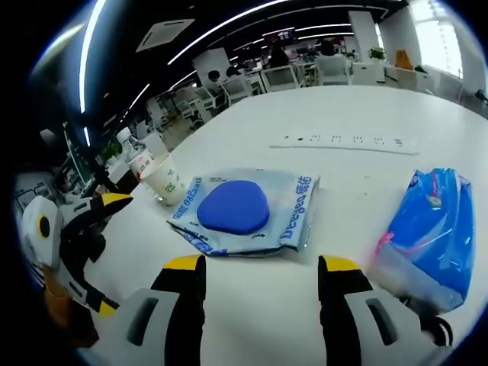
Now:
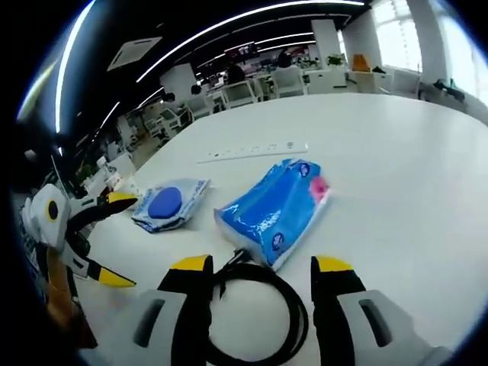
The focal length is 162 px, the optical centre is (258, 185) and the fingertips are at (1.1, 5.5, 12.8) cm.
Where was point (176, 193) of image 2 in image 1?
[256, 192]
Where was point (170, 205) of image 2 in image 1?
[247, 213]
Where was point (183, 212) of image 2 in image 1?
[291, 235]
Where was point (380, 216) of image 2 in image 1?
out of view
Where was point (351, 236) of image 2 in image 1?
out of view
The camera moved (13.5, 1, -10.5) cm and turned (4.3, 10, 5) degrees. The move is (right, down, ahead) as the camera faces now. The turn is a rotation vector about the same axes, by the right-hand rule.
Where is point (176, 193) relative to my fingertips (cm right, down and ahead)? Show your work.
Same point in image 1: (256, 192)
Lens distortion: too large to triangulate
Depth ≈ 30.9 cm
Right of the camera ≈ -17.2 cm
Down from the camera ≈ 1.7 cm
Offset = (right, down, depth) - fingertips = (-17.2, 1.7, 30.9) - (1.1, 5.5, 12.8) = (-18.3, -3.8, 18.1) cm
Between the fingers? no
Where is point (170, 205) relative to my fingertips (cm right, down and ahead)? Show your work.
Same point in image 1: (247, 213)
Lens distortion: too large to triangulate
Depth ≈ 29.0 cm
Right of the camera ≈ -17.8 cm
Down from the camera ≈ 4.1 cm
Offset = (right, down, depth) - fingertips = (-17.8, 4.1, 29.0) - (1.1, 5.5, 12.8) = (-18.9, -1.4, 16.2) cm
Between the fingers? no
